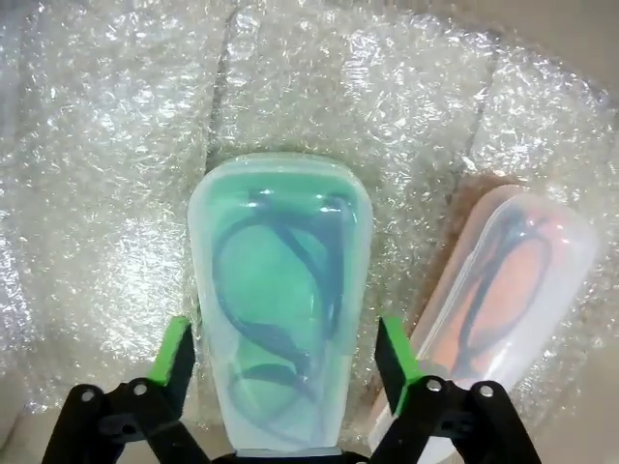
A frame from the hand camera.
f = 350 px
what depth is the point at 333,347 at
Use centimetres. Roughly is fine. 13
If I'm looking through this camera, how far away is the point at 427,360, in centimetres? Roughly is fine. 14
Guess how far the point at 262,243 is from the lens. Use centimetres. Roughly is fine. 11
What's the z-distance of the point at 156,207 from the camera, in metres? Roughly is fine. 0.13
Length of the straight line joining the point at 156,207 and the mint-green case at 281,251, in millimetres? 58
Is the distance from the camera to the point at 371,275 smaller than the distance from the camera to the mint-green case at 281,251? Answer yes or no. no
